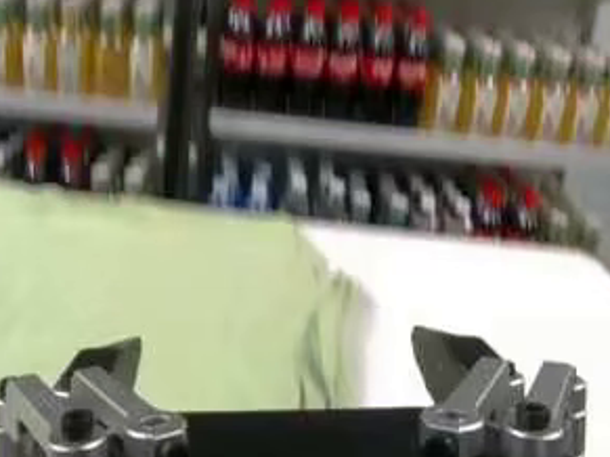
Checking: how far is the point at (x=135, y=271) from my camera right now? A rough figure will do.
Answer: 43 centimeters.
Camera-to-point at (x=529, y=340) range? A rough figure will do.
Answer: 44 centimeters.
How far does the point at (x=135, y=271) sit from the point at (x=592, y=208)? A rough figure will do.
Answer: 135 centimeters.
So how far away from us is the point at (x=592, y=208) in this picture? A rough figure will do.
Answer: 156 centimeters.
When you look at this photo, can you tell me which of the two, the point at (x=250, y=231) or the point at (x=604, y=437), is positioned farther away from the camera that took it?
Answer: The point at (x=250, y=231).
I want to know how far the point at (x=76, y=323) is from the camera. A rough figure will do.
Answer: 38 centimeters.
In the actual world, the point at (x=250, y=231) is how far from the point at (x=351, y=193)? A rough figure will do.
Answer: 67 centimeters.
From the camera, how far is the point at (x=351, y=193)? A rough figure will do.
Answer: 116 centimeters.
